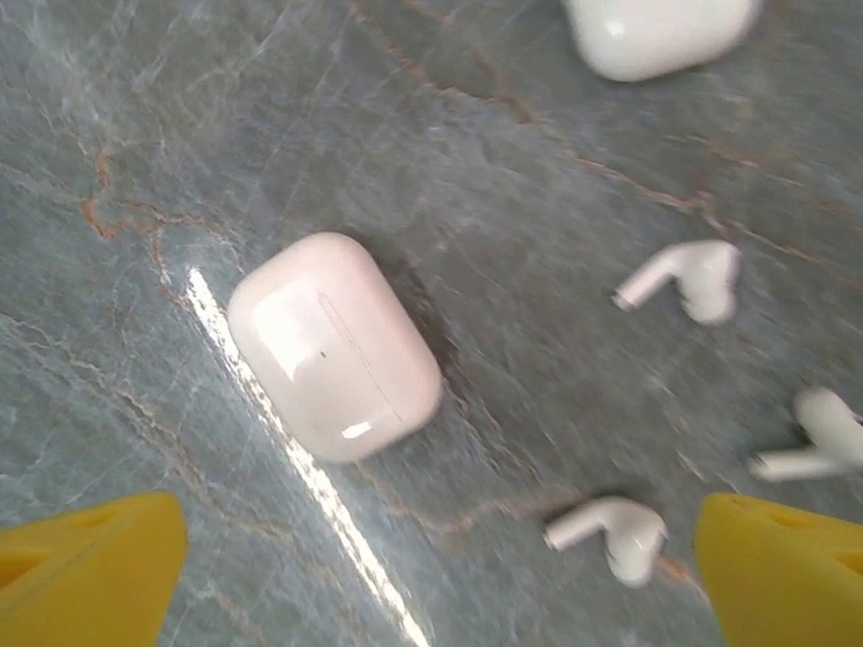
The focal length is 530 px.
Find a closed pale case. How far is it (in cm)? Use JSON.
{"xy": [335, 345], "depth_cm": 14.0}
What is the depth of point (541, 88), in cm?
15.0
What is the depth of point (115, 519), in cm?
7.9
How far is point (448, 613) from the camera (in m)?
0.16
